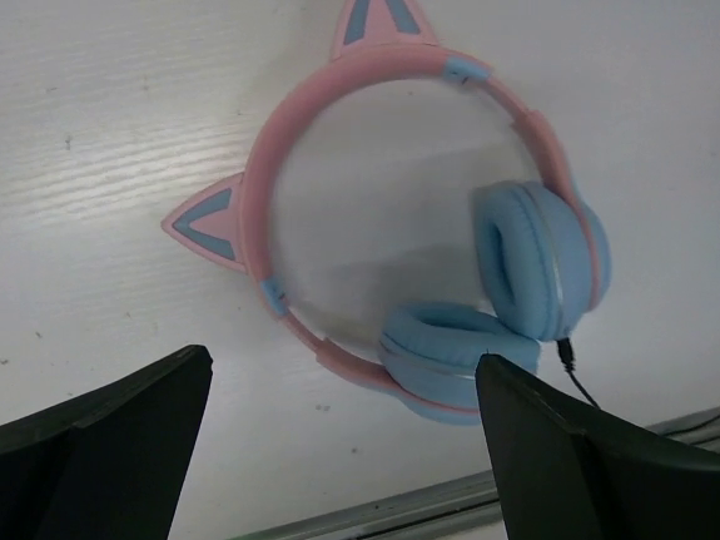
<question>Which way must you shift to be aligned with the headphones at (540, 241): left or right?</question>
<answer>right</answer>
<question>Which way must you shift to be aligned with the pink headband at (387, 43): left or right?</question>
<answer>right</answer>
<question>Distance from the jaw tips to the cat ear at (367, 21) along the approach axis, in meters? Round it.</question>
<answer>approximately 0.20 meters</answer>
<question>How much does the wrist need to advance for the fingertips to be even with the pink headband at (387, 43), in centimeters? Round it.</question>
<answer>approximately 19 centimeters</answer>
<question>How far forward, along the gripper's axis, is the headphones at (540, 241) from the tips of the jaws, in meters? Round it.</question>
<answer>approximately 0.10 meters</answer>
